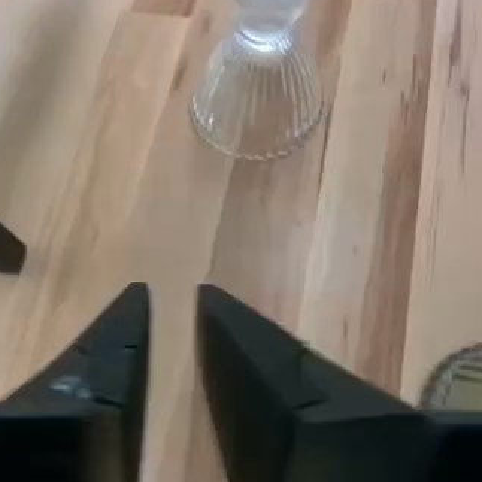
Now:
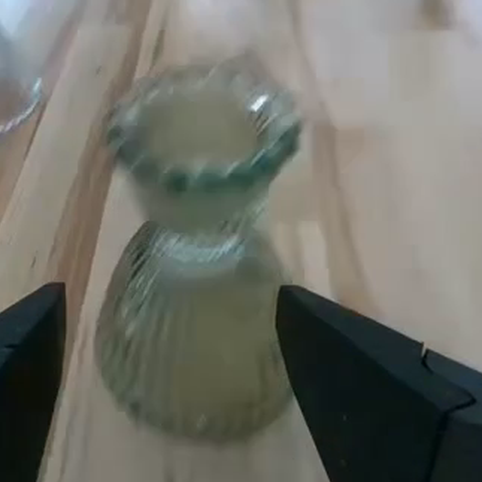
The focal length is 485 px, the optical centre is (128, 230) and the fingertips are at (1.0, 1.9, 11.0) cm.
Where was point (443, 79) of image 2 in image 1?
out of view
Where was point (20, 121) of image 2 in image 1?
[304, 140]
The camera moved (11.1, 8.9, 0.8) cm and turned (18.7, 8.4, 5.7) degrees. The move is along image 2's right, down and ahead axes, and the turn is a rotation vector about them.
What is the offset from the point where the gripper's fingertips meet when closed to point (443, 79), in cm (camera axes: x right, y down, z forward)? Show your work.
In image 1: out of view, so can't triangulate
Estimated depth ≈ 24.3 cm
Right of the camera ≈ 16.0 cm
Down from the camera ≈ -7.7 cm
From the fingertips = (right, down, depth) - fingertips = (16.0, -7.7, 24.3) - (1.0, 1.9, 11.0) = (15.0, -9.6, 13.3) cm
Would closing now pinch that exact spot? no
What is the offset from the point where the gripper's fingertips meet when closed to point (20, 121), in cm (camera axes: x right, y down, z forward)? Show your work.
In image 1: (304, 140)
Lens distortion: small
Corrected for the turn = (304, 140) rotated by (-18.7, -8.4, -5.7) degrees = (224, 287)
Disparity in x = 224 - 20 = 204 px
Pixels from centre = 224 - 128 = 96 px
Depth = (focal length × move right - pixels from centre × move ahead) / disparity = (485 × 11.1 - 96 × 0.8) / 204 = (5383.5 - 76.8) / 204 = 5306.7 / 204 = 26.0 cm
Right of the camera = (x - centre x) × depth / focal length = (20 - 128) × 26.0 / 485 = -5.8 cm
Down from the camera = (y - centre y) × depth / focal length = (121 - 230) × 26.0 / 485 = -5.8 cm
From the fingertips = (right, down, depth) - fingertips = (-5.8, -5.8, 26.0) - (1.0, 1.9, 11.0) = (-6.8, -7.7, 15.0) cm
Would closing now pinch that exact spot? no
